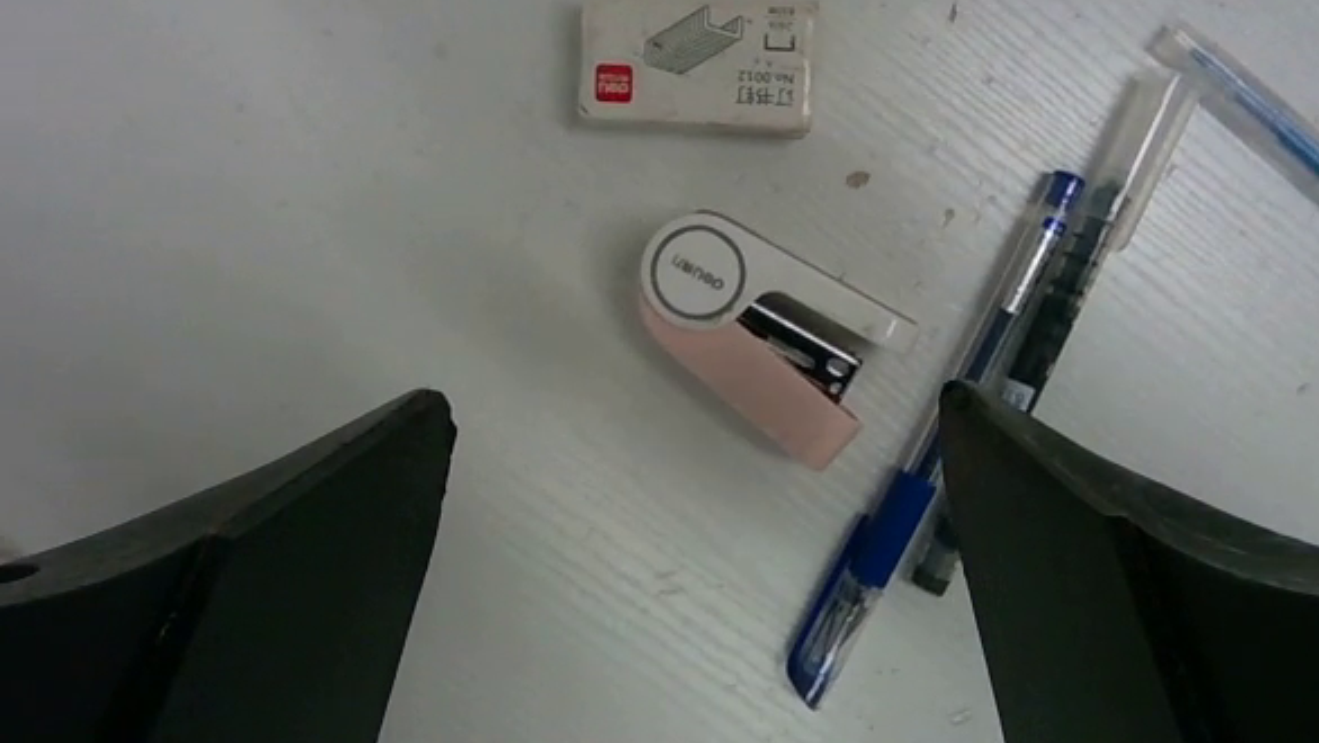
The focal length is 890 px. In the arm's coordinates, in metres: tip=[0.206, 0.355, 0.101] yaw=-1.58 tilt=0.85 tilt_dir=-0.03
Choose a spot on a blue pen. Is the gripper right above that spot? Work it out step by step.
Blue pen: at (883, 532)
Going straight down, the gripper lands at: (697, 371)
Offset right in the image: about 0.046 m
Offset up in the image: about -0.044 m
Image right, in the arm's axes = (cos(yaw), sin(yaw)) = (cos(-1.58), sin(-1.58)) = (-0.009, -1.000)
Image up, in the arm's axes = (-sin(yaw), cos(yaw)) = (1.000, -0.009)
Move = offset right * image right + offset up * image up = 0.046 * (-0.009, -1.000) + (-0.044) * (1.000, -0.009) = (-0.044, -0.046) m
New position = tip + move = (0.206, 0.355) + (-0.044, -0.046) = (0.162, 0.309) m
Distance to move = sqrt((-0.044)^2 + (-0.046)^2) = 0.064 m
Lined up (within 0.02 m)? 0.064 >= 0.02, so no
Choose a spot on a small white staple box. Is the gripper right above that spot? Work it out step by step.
Small white staple box: at (667, 59)
Going straight down, the gripper lands at: (697, 371)
Offset right in the image: about -0.006 m
Offset up in the image: about 0.071 m
Image right, in the arm's axes = (cos(yaw), sin(yaw)) = (cos(-1.58), sin(-1.58)) = (-0.009, -1.000)
Image up, in the arm's axes = (-sin(yaw), cos(yaw)) = (1.000, -0.009)
Move = offset right * image right + offset up * image up = -0.006 * (-0.009, -1.000) + 0.071 * (1.000, -0.009) = (0.071, 0.005) m
New position = tip + move = (0.206, 0.355) + (0.071, 0.005) = (0.277, 0.360) m
Distance to move = sqrt(0.071^2 + 0.005^2) = 0.071 m
Lined up (within 0.02 m)? 0.071 >= 0.02, so no
